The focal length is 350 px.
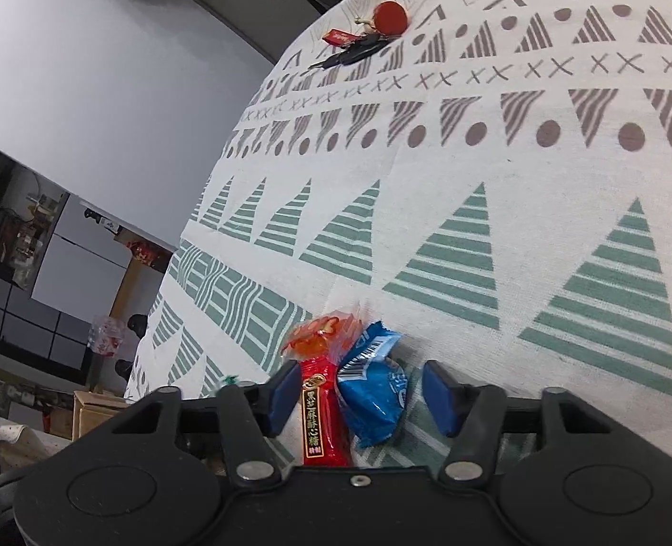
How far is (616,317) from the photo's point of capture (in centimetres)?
10.0

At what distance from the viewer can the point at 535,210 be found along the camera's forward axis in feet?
0.47

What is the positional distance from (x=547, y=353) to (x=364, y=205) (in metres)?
0.15

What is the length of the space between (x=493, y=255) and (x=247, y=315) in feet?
0.65

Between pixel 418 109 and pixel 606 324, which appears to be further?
pixel 418 109

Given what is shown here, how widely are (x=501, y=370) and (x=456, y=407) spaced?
50mm

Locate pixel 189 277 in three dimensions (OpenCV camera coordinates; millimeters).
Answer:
(-175, 5, 400)

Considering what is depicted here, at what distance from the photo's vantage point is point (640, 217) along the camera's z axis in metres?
0.10

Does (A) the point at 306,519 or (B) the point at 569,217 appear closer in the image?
(A) the point at 306,519

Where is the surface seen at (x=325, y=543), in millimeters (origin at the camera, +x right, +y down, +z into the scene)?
(-2, 38, 40)

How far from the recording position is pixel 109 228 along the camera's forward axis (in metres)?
1.41

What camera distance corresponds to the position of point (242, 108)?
137.4 cm

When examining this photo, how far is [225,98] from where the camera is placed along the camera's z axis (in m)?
1.31

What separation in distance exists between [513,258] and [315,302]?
127mm

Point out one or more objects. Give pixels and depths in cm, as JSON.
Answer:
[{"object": "red candy", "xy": [320, 406], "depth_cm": 17.1}]

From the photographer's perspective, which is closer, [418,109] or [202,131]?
[418,109]

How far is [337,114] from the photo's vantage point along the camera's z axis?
30.3 centimetres

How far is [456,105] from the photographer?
205 millimetres
